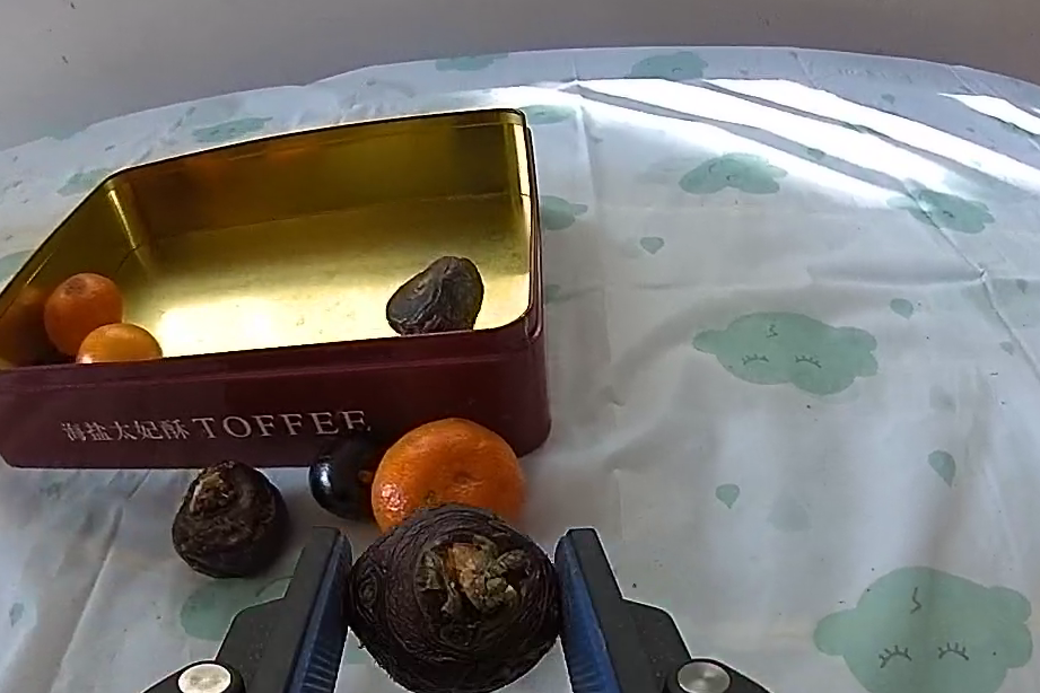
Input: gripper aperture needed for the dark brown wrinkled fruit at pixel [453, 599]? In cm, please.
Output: 3.2
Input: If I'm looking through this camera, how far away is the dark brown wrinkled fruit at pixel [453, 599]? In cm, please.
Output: 10.5
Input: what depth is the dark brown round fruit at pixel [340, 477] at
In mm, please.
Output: 202
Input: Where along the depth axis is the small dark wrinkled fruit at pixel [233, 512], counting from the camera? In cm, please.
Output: 19.5
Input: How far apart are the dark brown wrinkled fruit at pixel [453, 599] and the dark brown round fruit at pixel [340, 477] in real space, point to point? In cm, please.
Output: 10.3
